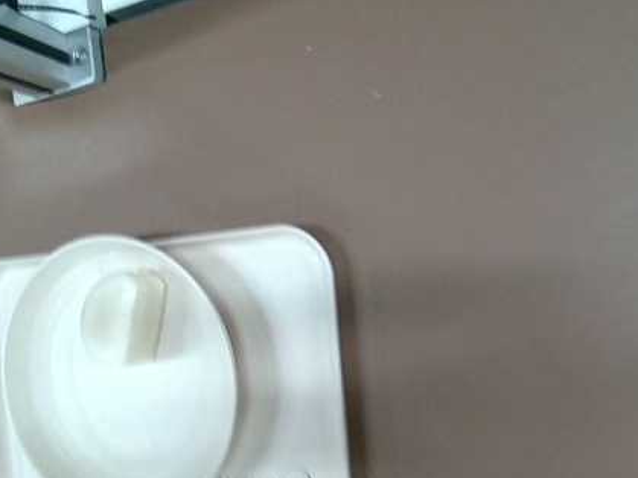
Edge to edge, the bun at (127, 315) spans 51 millimeters.
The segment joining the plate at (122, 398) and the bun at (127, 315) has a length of 85 millimeters.
